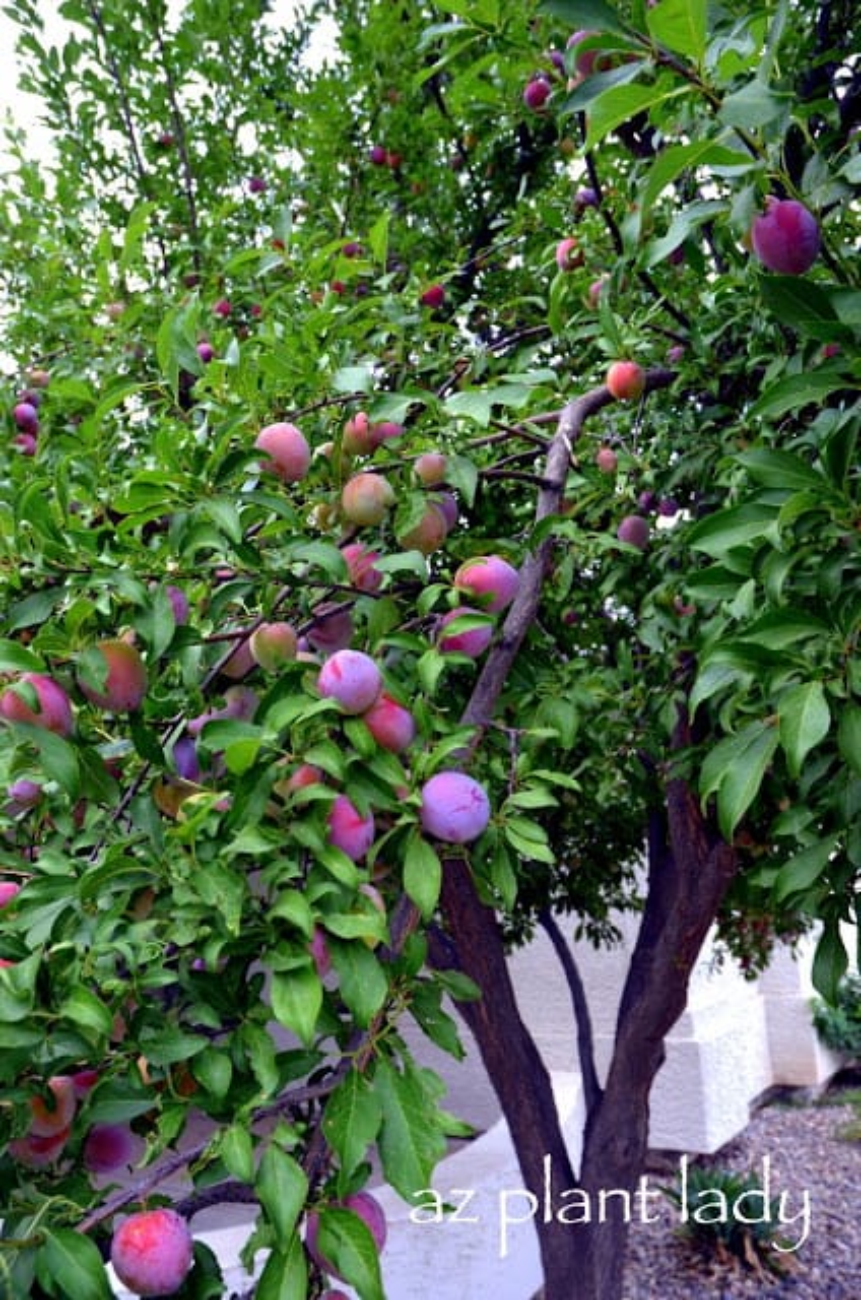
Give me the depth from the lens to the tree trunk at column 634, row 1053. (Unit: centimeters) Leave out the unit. 193.0
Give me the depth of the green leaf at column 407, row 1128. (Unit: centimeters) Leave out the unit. 92.9
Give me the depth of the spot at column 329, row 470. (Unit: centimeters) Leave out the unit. 114.1
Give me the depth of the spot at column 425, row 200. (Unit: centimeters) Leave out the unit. 210.7
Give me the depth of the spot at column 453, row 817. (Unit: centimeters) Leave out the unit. 98.2
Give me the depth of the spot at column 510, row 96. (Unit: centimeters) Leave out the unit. 164.9
